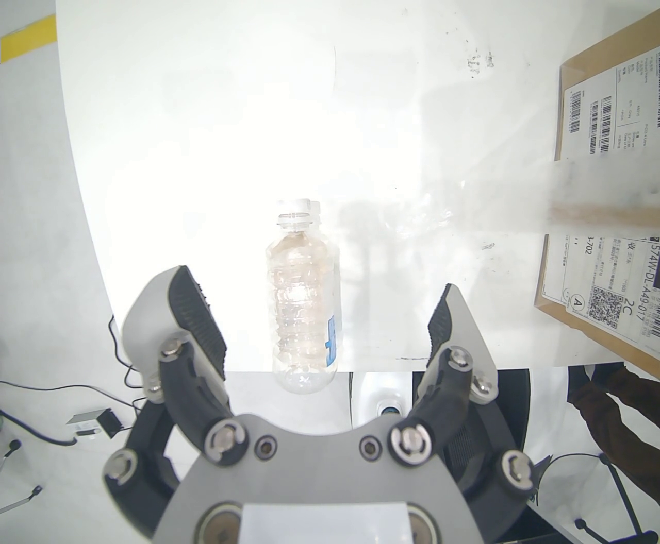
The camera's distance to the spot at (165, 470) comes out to 6.5 cm.
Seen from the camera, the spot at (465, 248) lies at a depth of 24.7 cm.
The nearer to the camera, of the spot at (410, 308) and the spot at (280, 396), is the spot at (410, 308).
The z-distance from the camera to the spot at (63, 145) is 83.2 cm.
